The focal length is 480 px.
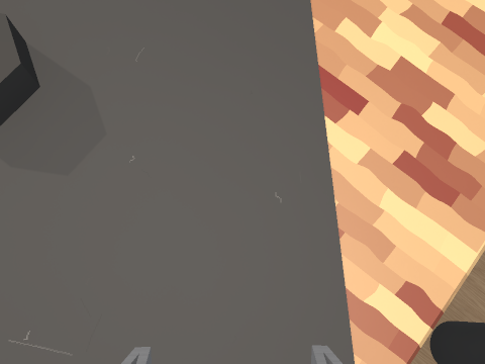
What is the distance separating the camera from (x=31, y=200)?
18.9cm

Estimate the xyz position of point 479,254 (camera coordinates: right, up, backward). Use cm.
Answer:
(9.5, -2.9, -19.2)

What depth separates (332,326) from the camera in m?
0.181

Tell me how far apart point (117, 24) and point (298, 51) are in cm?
8.0

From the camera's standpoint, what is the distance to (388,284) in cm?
18.7

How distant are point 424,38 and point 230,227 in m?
0.122

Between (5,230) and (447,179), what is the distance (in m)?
0.177

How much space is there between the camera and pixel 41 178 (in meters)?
0.191

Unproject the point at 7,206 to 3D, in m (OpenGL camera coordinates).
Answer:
(-0.091, -0.010, -0.188)

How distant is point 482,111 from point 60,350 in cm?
19.6

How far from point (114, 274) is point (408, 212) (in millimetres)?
119

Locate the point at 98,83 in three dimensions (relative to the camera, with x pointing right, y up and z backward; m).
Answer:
(-0.060, 0.041, -0.202)

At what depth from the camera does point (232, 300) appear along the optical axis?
182mm

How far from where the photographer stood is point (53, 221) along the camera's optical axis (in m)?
0.187

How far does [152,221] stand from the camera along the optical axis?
0.189 metres

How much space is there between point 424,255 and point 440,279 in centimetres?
1.1

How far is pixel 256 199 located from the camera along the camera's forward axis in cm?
19.3

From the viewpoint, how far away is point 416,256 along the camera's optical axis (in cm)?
19.0
